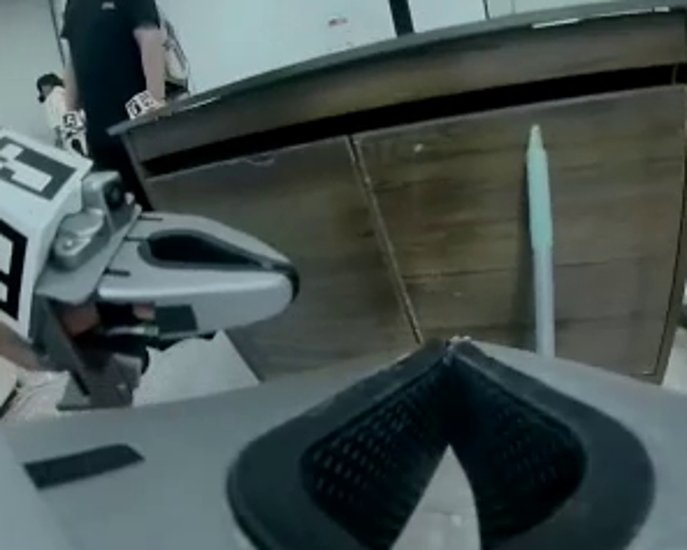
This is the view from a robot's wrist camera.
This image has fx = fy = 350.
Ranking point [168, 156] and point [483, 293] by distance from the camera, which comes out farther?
point [168, 156]
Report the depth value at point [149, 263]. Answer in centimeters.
~21.2 centimeters
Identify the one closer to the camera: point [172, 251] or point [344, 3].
point [172, 251]
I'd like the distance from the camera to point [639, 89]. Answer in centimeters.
~22.3 centimeters
